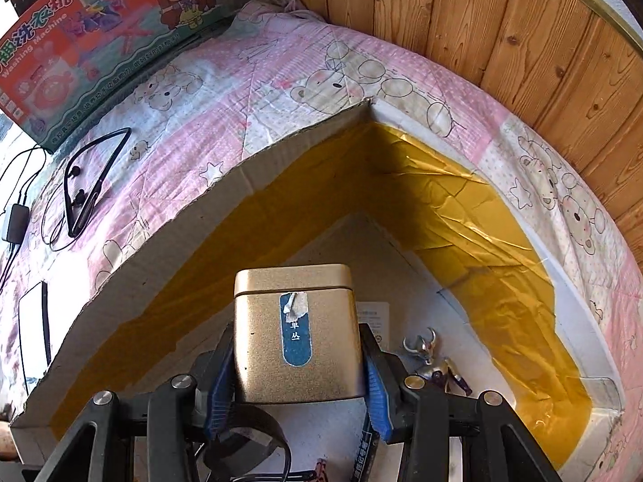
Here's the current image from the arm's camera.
- Looking at the gold tin seen at (298, 351), how wide is it (centimeters)? Just the number.
= 4.4
- Give the depth of the gold tin seen at (298, 351) relative to the camera. [centimeters] Just the number.
= 9.0
- What's the distance to the metal lid seen at (326, 276) from the camera position (centimeters)? Just the number.
= 10.3
